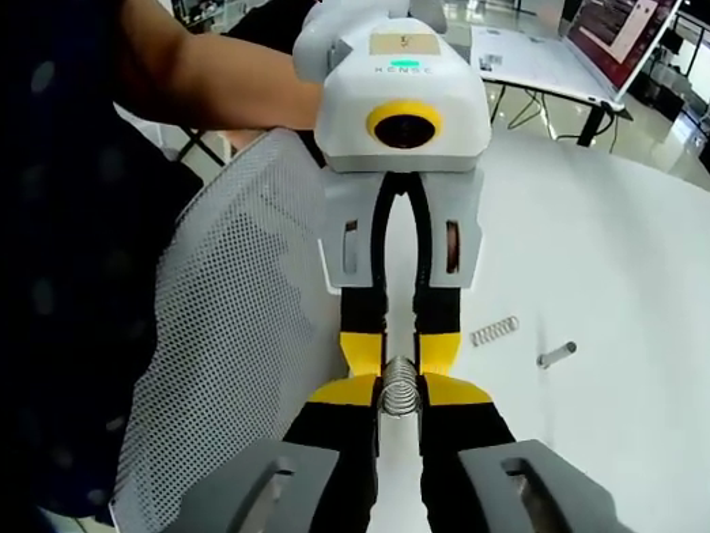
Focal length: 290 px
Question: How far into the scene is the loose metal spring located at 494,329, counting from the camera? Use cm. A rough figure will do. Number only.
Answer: 27

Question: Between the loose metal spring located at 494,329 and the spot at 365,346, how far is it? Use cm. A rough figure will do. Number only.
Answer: 19

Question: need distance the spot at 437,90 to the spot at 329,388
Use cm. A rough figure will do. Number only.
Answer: 11

